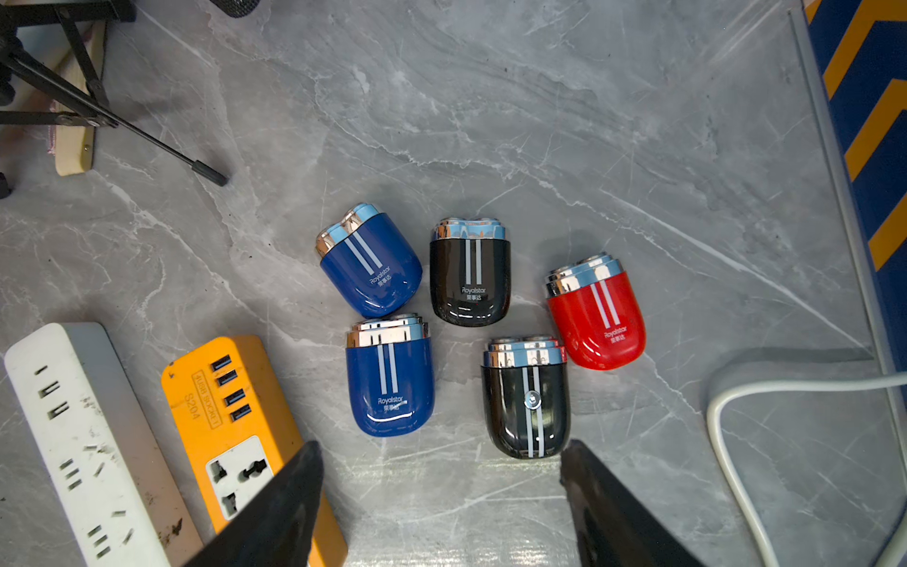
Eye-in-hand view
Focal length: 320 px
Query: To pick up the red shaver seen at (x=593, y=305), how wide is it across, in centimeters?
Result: 5.3 centimeters
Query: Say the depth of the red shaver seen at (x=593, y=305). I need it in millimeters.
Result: 207 millimeters
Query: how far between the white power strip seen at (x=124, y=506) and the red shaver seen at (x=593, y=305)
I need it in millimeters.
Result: 311 millimeters
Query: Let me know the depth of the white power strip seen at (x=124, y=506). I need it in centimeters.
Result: 19.1 centimeters
